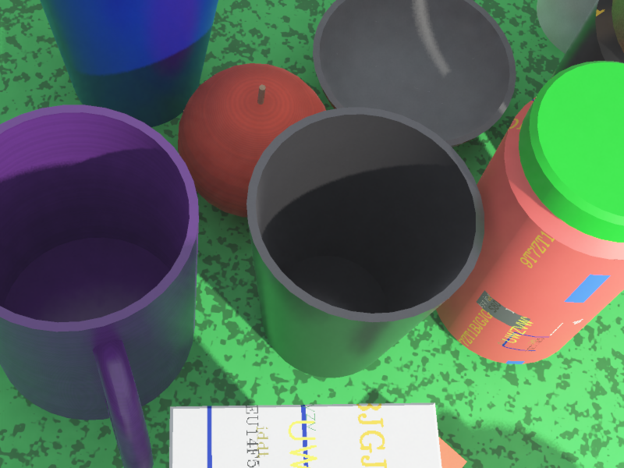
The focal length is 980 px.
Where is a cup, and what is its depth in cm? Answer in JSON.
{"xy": [357, 235], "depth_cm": 40.6}
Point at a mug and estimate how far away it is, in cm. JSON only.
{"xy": [92, 260], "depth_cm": 40.9}
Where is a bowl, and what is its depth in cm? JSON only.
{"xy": [417, 62], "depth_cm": 47.3}
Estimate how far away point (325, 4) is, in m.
0.49
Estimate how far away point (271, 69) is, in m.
0.40
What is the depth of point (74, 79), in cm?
42.2
